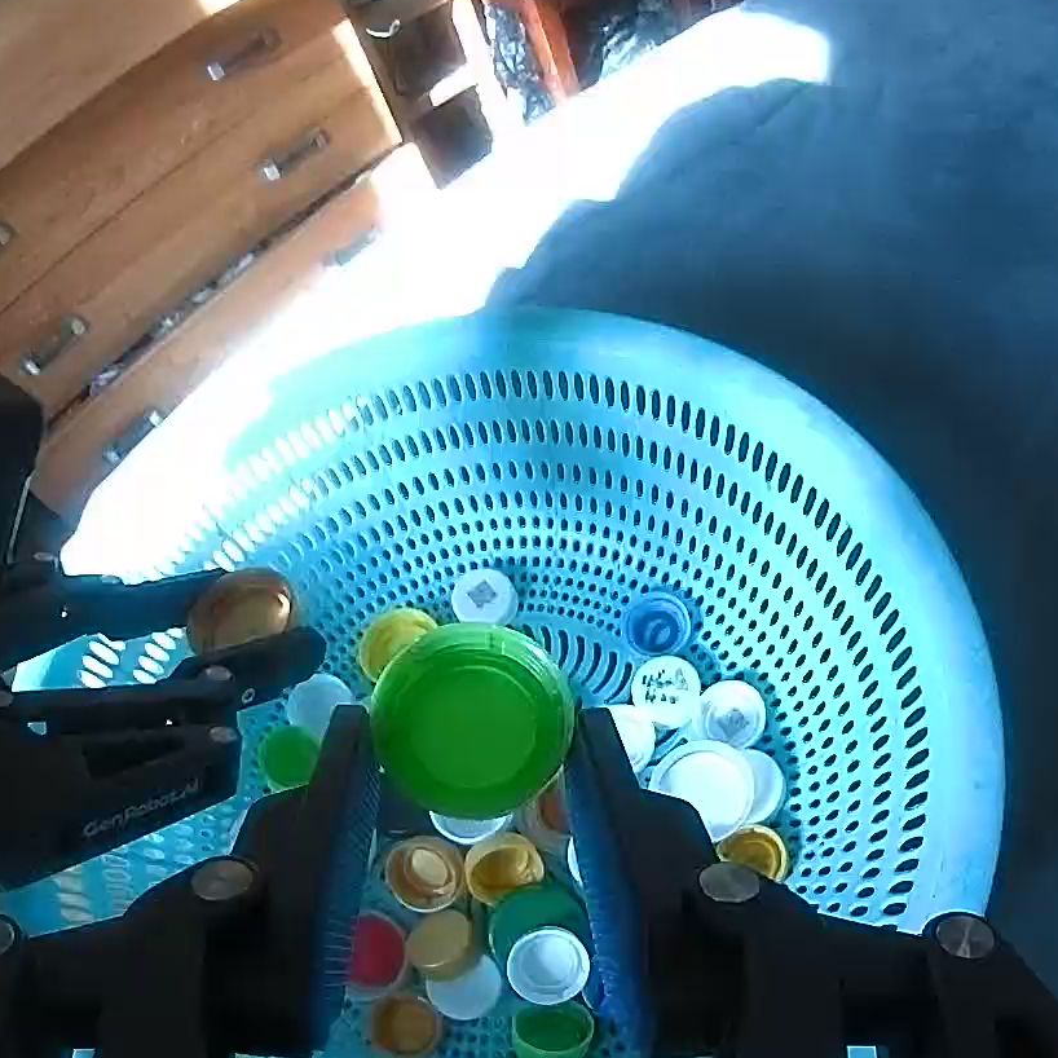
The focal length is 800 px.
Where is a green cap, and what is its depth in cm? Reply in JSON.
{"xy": [472, 714], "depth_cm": 11.4}
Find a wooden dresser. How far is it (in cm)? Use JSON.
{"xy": [88, 149], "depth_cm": 81.7}
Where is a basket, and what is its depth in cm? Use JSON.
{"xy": [735, 485], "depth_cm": 28.7}
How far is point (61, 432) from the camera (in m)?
1.016
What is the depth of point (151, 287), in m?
1.002
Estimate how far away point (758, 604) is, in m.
0.297
